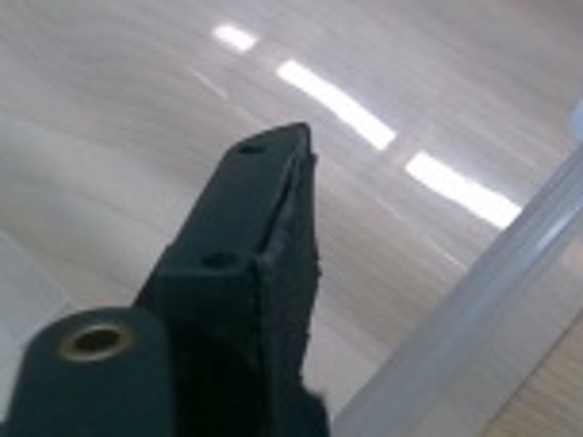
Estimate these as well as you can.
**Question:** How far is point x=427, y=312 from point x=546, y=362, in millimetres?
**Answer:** The distance is about 29 mm.

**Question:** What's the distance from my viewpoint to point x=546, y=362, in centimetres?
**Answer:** Close to 18.5 cm.

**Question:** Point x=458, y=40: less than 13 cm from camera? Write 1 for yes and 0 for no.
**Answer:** 0

